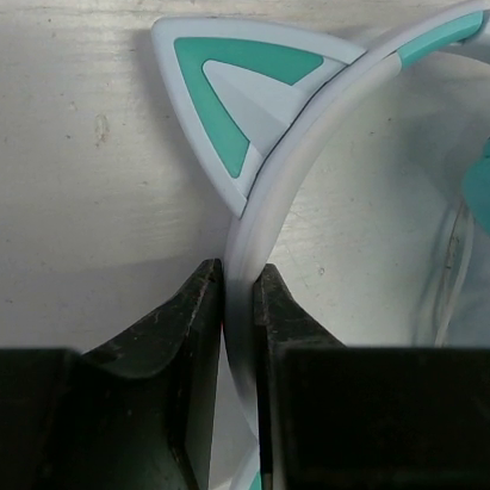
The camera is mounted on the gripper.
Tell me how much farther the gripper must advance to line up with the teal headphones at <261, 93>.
0.018 metres
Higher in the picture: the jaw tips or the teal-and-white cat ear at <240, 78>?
the teal-and-white cat ear at <240, 78>
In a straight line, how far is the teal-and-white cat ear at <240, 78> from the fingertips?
0.061 metres
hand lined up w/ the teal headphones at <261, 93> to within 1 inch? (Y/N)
N
